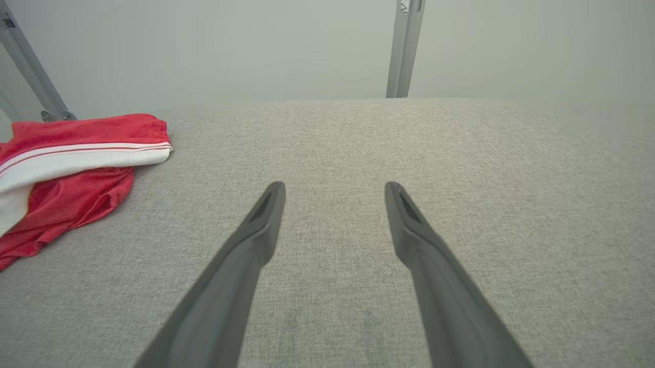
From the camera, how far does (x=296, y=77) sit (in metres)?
0.697

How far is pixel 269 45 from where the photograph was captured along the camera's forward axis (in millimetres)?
643

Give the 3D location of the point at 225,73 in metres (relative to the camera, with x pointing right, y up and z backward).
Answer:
(-0.282, 0.286, -0.687)

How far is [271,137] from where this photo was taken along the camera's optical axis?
0.310m

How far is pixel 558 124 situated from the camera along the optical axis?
336 millimetres

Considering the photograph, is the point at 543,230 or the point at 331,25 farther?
the point at 331,25

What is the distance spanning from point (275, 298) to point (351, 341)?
0.180 ft

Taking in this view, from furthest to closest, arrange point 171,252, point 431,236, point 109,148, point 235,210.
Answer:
point 109,148 → point 235,210 → point 171,252 → point 431,236

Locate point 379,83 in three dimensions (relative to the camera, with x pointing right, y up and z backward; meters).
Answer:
(0.153, 0.269, -0.713)

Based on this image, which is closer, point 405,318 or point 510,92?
point 405,318

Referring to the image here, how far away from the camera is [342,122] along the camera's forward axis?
34.2 cm

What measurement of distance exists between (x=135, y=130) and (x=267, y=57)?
0.465 metres

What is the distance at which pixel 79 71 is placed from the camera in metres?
0.669

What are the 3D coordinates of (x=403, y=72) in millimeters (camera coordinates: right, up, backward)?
(219, 298, -707)

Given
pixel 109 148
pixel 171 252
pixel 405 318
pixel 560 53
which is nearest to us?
pixel 405 318

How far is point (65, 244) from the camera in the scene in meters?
0.197

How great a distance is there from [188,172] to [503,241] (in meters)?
0.297

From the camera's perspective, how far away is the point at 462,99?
16.65 inches

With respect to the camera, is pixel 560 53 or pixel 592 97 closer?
pixel 560 53

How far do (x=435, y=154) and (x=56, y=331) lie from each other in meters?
0.345

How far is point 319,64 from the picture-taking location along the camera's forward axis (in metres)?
0.676

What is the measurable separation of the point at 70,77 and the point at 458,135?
1006 millimetres

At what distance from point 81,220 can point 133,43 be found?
2.112 feet
